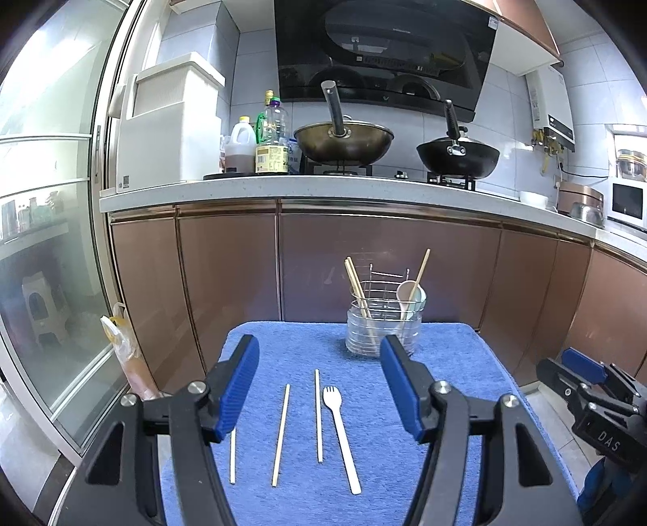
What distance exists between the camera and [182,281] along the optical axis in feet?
1.868

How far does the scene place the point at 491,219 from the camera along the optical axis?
50.4 centimetres

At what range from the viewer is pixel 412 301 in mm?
438

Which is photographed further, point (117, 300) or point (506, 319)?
point (117, 300)

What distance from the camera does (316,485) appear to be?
21.7cm

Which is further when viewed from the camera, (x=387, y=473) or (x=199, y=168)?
(x=199, y=168)

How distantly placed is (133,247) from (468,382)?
85.5 centimetres

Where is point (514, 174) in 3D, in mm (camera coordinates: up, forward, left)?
(526, 956, -1044)

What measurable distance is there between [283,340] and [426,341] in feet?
1.049

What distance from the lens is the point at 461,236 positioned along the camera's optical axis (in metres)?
0.521

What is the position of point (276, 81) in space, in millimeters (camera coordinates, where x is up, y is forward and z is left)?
(856, 862, 196)

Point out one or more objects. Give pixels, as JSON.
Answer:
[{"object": "clear holder", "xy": [382, 330]}]

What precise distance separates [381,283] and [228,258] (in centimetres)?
35.9

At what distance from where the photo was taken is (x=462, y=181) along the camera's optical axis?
726 mm

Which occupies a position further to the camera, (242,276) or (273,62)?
(273,62)

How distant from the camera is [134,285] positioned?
577 millimetres

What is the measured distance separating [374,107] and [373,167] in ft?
0.933

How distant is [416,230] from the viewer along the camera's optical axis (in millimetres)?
519
